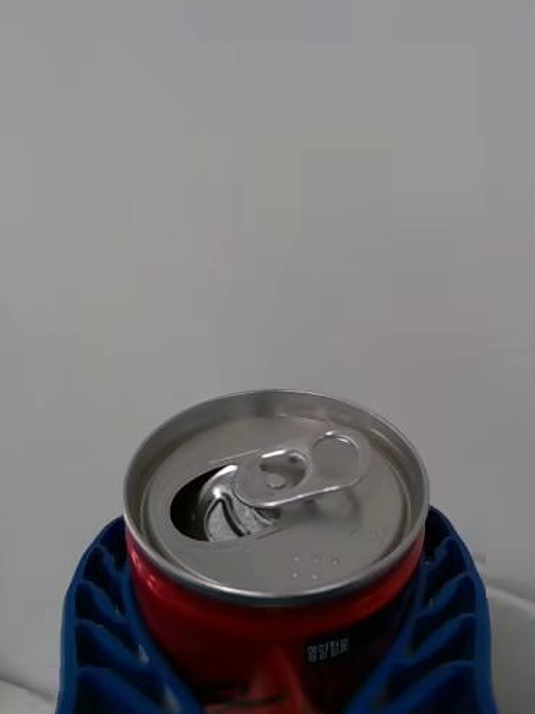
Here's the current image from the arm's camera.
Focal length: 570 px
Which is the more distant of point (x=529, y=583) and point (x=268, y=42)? point (x=529, y=583)
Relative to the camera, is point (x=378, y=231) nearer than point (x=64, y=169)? Yes.
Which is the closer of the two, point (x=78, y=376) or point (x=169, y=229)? point (x=169, y=229)
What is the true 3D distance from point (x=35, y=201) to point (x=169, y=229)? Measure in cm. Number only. 8.9
